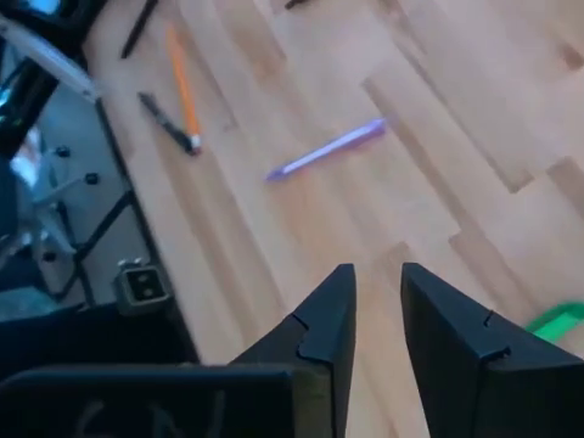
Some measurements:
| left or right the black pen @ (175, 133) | left |
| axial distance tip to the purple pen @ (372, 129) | 0.242 meters |
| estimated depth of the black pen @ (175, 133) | 0.467 meters |
